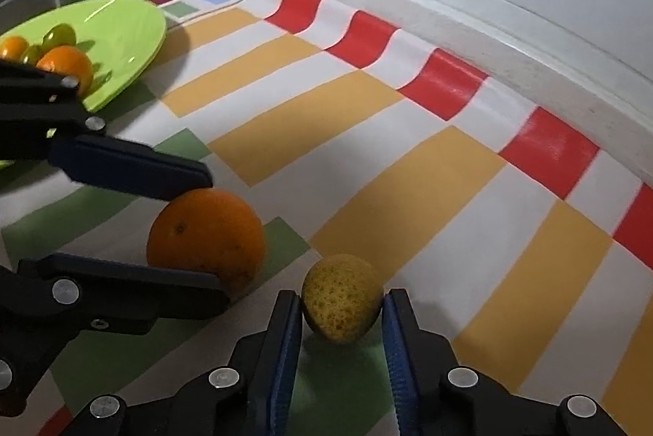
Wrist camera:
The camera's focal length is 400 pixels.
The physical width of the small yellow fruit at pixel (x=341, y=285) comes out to 0.9 in.
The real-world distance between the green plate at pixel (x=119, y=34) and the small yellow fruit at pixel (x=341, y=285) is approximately 10.2 in.
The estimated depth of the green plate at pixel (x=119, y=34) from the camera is 9.9 in.
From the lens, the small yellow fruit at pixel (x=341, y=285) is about 4.5 in away.
